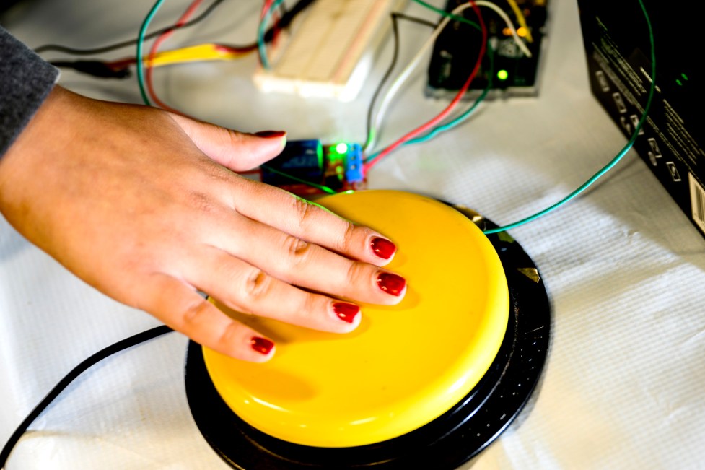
Tell me the distance from the viewpoint to the green wire at (620, 152). Measure in centimeters.
The camera is 46.2 cm from the green wire at (620, 152).
Find the distance between the white wire at (425, 50) and the camera. Measure in centimeters.
Its depth is about 53.3 cm.
Find the depth of the surface at (559, 234). Measure in centimeters.
The depth is 46.2 cm.
